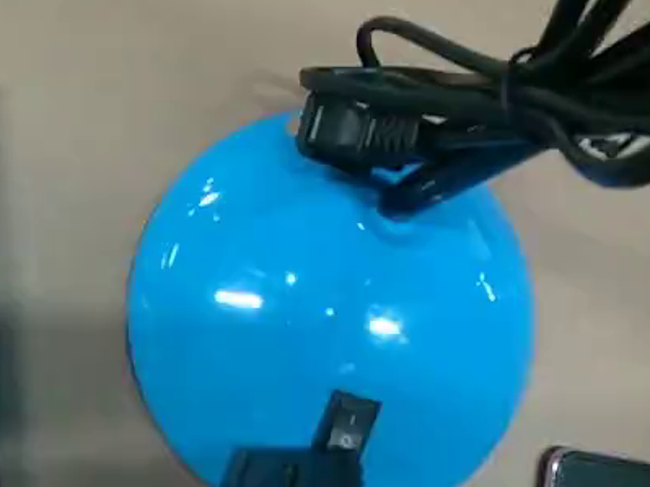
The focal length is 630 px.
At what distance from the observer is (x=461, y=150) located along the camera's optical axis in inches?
5.85

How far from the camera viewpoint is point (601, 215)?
0.25m

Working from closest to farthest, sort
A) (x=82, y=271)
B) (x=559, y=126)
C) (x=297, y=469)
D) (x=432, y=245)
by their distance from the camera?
(x=559, y=126), (x=297, y=469), (x=82, y=271), (x=432, y=245)

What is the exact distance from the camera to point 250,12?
0.22m

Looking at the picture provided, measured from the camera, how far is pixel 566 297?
0.24 meters

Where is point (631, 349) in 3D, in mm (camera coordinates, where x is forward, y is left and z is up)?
(243, -121, -42)

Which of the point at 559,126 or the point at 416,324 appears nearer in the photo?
the point at 559,126

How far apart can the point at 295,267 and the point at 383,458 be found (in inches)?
2.69

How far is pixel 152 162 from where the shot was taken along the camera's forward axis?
20.6 centimetres

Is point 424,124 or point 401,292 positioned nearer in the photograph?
point 424,124

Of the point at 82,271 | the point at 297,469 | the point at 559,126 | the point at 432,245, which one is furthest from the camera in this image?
the point at 432,245

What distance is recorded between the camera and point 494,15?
253mm

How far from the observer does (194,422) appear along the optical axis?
18.8 cm

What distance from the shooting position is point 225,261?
0.20m

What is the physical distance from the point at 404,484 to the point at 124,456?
89 millimetres

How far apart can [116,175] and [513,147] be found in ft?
0.41

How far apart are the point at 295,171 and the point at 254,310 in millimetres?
46

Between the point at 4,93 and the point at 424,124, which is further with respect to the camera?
the point at 4,93

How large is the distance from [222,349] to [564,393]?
12.9cm

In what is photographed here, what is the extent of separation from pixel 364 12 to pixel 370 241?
88 millimetres

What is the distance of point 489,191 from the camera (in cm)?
23.1

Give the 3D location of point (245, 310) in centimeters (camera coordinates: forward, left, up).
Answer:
(19.8, 2.5, -2.1)

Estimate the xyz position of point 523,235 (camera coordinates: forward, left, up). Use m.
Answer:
(0.239, -0.075, 0.003)
